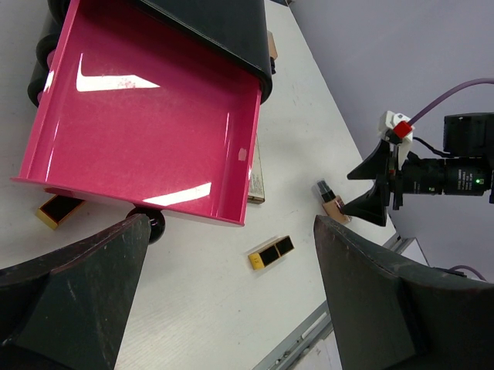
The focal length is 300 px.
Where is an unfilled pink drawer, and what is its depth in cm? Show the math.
Location: (147, 116)
Opposite edges: (46, 86), (254, 132)
Apparent span = sqrt((254 - 46)^2 + (132 - 86)^2) = 213 px
Real span ≈ 17.2 cm
Depth = focal length * real span / apparent span = 300 * 17.2 / 213 = 24.2 cm
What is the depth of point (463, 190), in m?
0.433
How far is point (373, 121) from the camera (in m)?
0.802
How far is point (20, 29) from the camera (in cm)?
33.7
